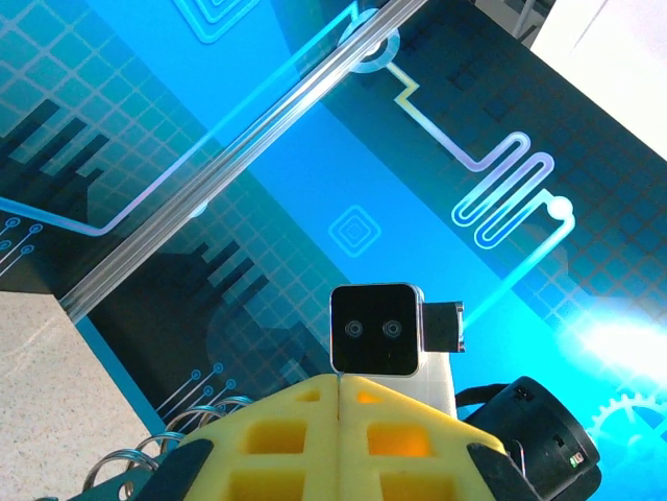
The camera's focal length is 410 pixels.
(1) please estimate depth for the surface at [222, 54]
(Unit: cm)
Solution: 58.5 cm
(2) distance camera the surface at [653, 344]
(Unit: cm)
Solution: 63.3 cm
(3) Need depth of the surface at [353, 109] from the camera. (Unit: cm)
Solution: 76.4 cm
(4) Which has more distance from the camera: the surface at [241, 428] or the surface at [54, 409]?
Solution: The surface at [54, 409]
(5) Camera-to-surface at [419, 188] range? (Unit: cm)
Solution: 72.2 cm
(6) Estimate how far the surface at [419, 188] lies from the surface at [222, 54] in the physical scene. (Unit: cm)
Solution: 38.4 cm
